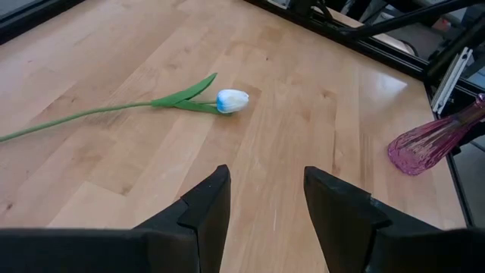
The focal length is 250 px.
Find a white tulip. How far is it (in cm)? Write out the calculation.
Pixel: (233, 98)
Endpoints: (216, 101), (248, 101)
Apparent span = 248 − 216 = 32 px
True span ≈ 4.5 cm
Distance = focal length × true span / apparent span = 250 × 4.5 / 32 = 35.2 cm
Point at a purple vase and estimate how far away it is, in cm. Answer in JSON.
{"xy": [420, 147], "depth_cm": 38.0}
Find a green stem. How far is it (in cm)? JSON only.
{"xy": [104, 109], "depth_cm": 31.4}
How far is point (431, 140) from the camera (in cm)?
36.9
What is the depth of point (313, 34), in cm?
60.3
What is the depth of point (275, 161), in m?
0.348
